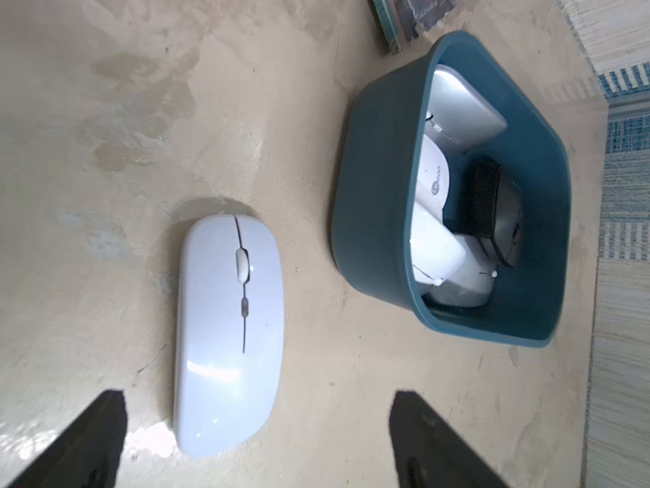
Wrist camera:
How far does pixel column 299, row 284 lie from the point of view of this shot (mm)?
Approx. 215 millimeters.
For this image, determine the depth of pixel column 556, row 9. Use mm.
Approx. 518 millimeters.
Answer this for the image: pixel column 457, row 420 closer to the camera than pixel column 603, row 220?
Yes.
Pixel column 620, row 474 — depth (mm)?
Approx. 692 millimeters.
Say which is nearer to the lens: pixel column 321, row 18 or pixel column 644, row 299.
Pixel column 321, row 18.
Report the point-to-point distance between pixel column 321, row 18 and pixel column 603, row 220. Use mm.
Approx. 790 millimeters.
